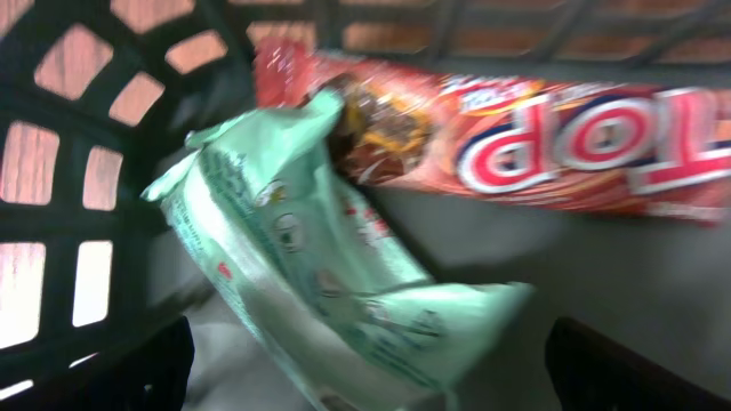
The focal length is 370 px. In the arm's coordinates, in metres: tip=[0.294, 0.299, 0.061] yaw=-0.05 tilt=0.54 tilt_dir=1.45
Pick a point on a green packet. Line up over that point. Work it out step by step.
Green packet: pixel (374, 335)
Where the gripper would land: (364, 330)
Gap right in the image ≈ 0.002 m
Gap up in the image ≈ -0.001 m
Image right, in the arm's axes = (cos(yaw), sin(yaw)) = (cos(-0.05), sin(-0.05)) = (0.999, -0.050)
Image up, in the arm's axes = (-sin(yaw), cos(yaw)) = (0.050, 0.999)
Move = gap right × image right + gap up × image up = 0.002 × (0.999, -0.050) + (-0.001) × (0.050, 0.999) = (0.002, -0.001) m
Goal = tip + move = (0.294, 0.299) + (0.002, -0.001) = (0.296, 0.298) m
Distance to move = √(0.002² + (-0.001)²) = 0.002 m
Lined up before moving (within 0.02 m)? 0.002 < 0.02, so yes
